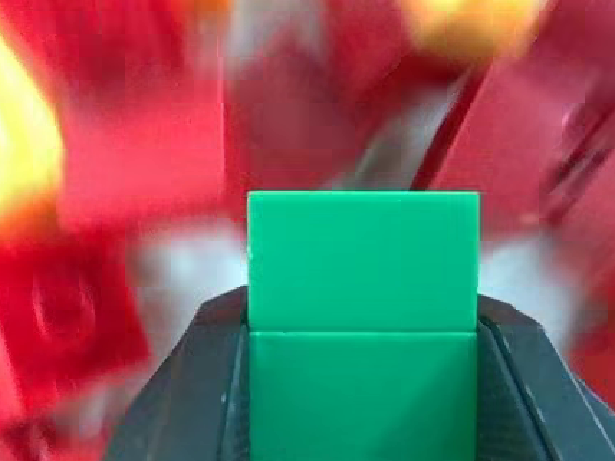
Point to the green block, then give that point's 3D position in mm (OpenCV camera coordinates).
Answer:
(364, 323), at (8, 13, 77)

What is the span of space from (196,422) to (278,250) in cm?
2.7

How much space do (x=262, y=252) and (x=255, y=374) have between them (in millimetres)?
17

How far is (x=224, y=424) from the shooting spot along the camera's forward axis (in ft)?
0.20

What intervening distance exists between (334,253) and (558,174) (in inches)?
2.43

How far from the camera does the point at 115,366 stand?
0.373 ft

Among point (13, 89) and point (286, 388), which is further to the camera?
point (13, 89)

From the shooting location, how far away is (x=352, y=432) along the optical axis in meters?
0.08

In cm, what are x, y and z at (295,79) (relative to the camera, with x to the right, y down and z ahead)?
(-0.3, -3.3, 12.7)

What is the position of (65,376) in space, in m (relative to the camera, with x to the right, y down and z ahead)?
(-0.046, 0.028, 0.105)

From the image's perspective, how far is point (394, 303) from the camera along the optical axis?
7.8 centimetres

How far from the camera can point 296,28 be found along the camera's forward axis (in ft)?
0.42

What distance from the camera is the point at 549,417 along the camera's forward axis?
61 mm

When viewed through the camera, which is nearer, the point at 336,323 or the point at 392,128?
the point at 336,323

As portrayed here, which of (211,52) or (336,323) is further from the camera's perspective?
(211,52)

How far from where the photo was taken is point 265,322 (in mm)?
78

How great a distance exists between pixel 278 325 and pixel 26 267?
0.06 meters

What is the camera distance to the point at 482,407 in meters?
0.07
